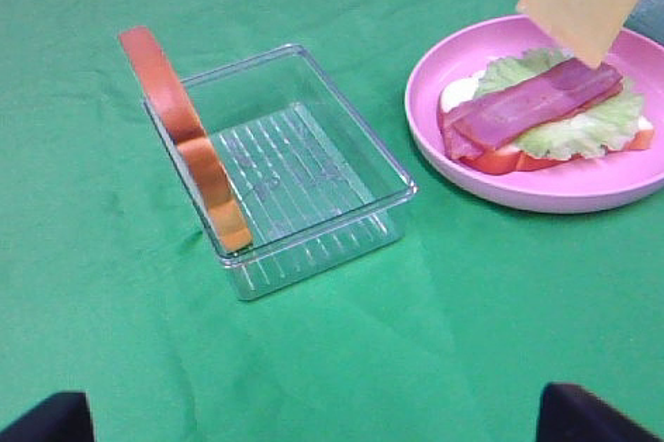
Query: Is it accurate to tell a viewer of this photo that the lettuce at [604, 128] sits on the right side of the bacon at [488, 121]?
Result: yes
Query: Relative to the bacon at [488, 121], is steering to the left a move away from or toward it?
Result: away from
